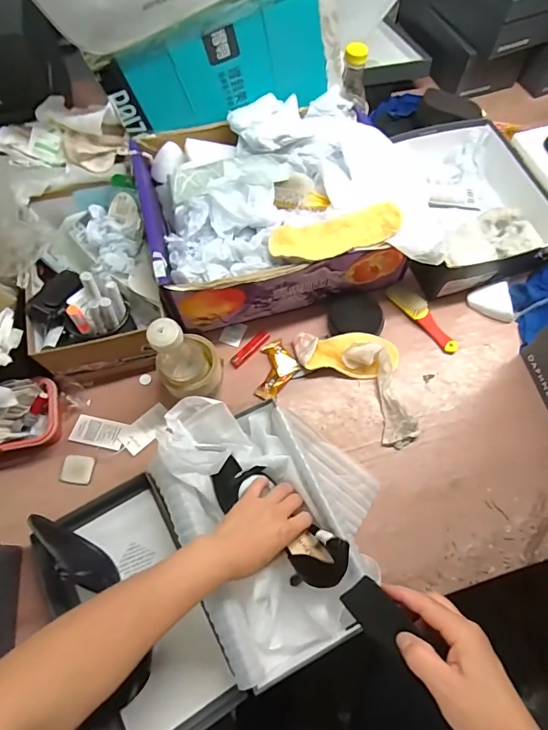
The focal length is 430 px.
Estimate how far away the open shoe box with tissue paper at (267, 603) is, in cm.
52.7
